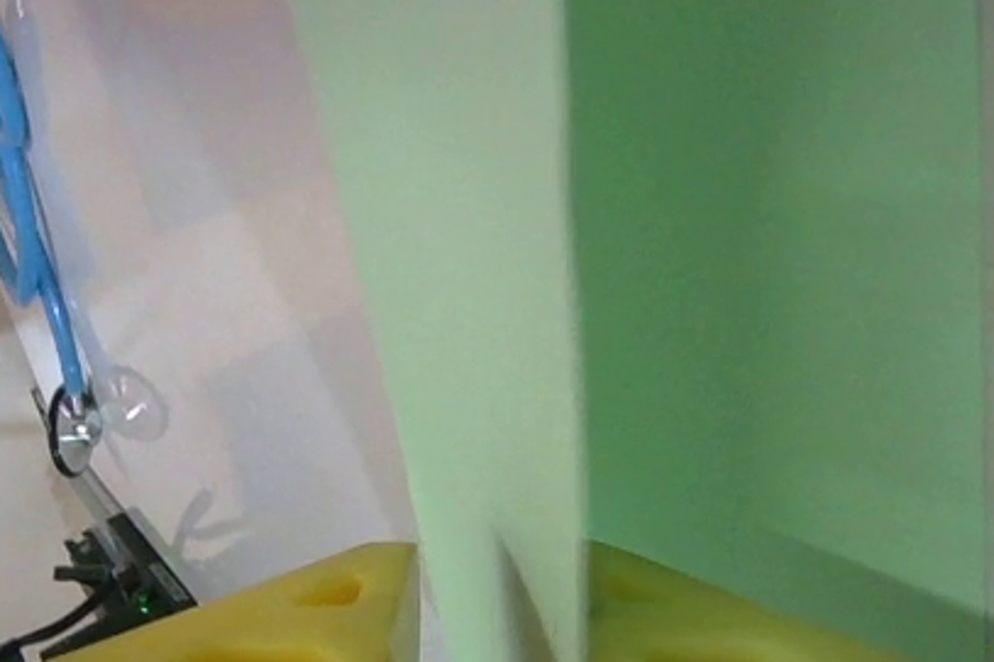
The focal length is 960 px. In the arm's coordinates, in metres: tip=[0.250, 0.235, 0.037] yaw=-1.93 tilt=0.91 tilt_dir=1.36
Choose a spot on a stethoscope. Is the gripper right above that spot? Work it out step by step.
Stethoscope: at (23, 262)
Going straight down, the gripper lands at: (529, 558)
Error right in the picture ≈ -0.339 m
Error up in the picture ≈ -0.152 m (measured parallel to the ground, though from here the point appears above the landing spot)
Picture right, in the arm's axes = (cos(yaw), sin(yaw)) = (cos(-1.93), sin(-1.93)) = (-0.352, -0.936)
Picture up, in the arm's axes = (-sin(yaw), cos(yaw)) = (0.936, -0.352)
Move = error right × picture right + error up × picture up = -0.339 × (-0.352, -0.936) + (-0.152) × (0.936, -0.352) = (-0.023, 0.371) m
Goal = tip + move = (0.250, 0.235) + (-0.023, 0.371) = (0.227, 0.606) m
Length of the move = √((-0.023)² + 0.371²) = 0.372 m
Lined up (within 0.02 m)? 0.372 ≥ 0.02, so no
